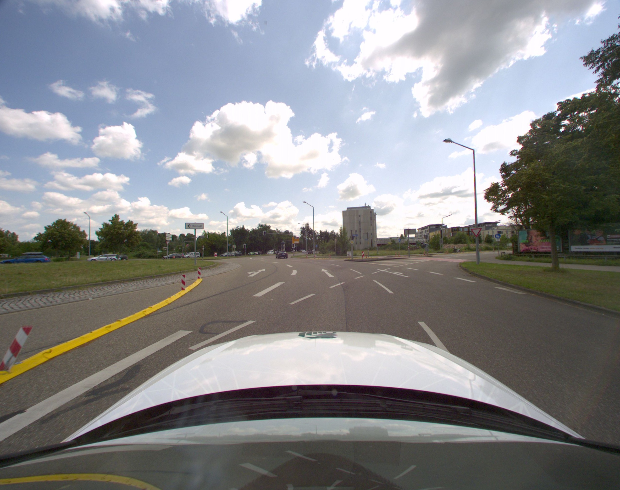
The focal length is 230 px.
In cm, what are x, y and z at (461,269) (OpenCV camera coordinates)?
(995, 171, 1572)

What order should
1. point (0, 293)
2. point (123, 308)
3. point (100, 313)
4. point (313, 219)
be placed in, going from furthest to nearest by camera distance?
point (313, 219) > point (0, 293) > point (123, 308) > point (100, 313)

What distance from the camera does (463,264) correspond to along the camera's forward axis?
695 inches

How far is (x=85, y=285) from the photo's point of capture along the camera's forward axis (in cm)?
809

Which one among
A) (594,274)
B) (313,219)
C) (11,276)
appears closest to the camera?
(11,276)

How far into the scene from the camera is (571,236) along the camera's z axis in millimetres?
24333

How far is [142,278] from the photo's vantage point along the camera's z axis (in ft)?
33.4

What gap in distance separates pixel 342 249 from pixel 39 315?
4606 cm

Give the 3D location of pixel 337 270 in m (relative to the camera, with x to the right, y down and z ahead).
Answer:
(1.45, 1.70, 14.58)

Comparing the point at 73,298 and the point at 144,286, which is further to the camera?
the point at 144,286

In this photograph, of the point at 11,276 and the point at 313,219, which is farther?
the point at 313,219

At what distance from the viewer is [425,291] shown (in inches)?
301

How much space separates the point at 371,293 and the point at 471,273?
29.4 ft

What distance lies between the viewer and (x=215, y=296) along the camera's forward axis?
22.5ft

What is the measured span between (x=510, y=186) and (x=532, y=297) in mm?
10158

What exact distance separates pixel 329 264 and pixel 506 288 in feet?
42.8

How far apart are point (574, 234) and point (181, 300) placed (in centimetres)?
3561

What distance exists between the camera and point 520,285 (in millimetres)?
8389

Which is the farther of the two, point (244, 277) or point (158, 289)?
point (244, 277)

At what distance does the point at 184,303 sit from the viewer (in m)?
5.97

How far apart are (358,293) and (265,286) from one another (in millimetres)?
3387

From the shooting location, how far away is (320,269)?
1572 cm

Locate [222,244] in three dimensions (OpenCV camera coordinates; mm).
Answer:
(-29322, 365, 74239)
